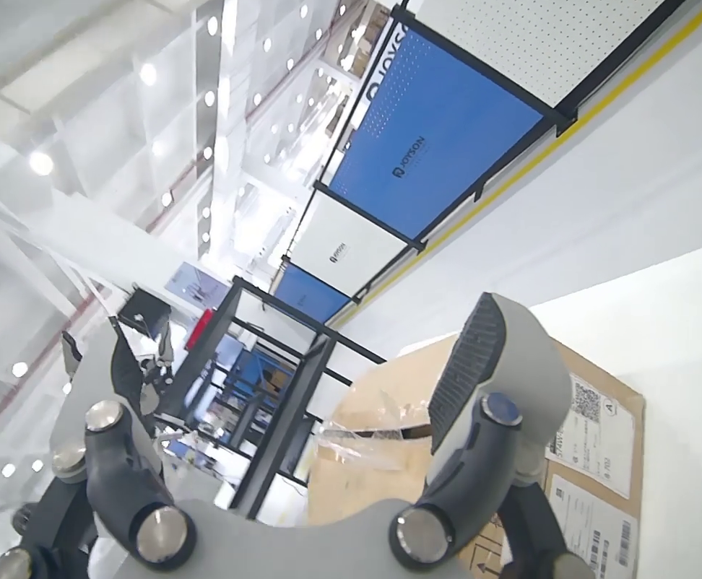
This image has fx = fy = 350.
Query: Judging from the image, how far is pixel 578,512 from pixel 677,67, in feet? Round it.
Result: Close to 6 ft.
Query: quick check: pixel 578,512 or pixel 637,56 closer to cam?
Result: Pixel 578,512 is the nearer one.
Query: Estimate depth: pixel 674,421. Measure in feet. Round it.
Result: That's 1 ft.
